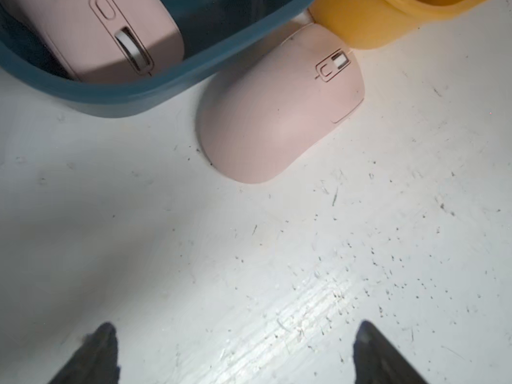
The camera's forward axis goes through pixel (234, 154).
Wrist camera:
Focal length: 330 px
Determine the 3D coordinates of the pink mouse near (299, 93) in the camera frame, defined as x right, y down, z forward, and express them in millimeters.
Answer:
34, -29, 170
